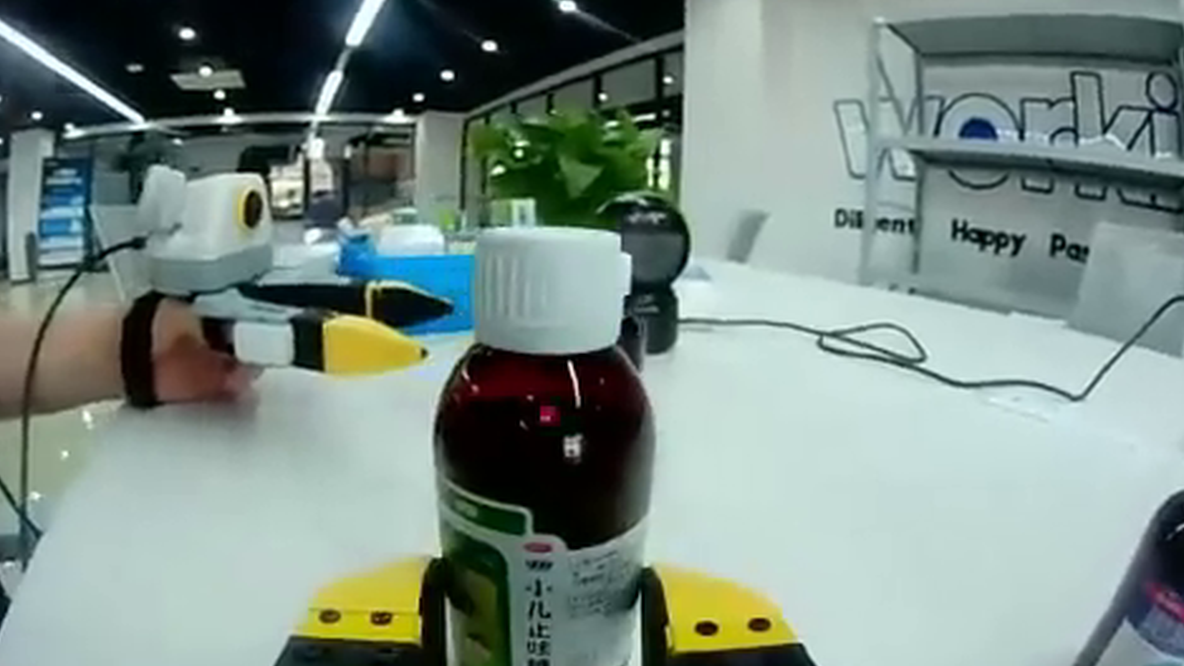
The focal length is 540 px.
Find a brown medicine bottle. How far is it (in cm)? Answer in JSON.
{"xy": [544, 427], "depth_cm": 8.9}
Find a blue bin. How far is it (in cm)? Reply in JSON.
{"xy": [443, 276], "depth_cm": 50.0}
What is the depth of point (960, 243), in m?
2.028
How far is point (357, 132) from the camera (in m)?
6.031
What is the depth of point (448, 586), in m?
0.103
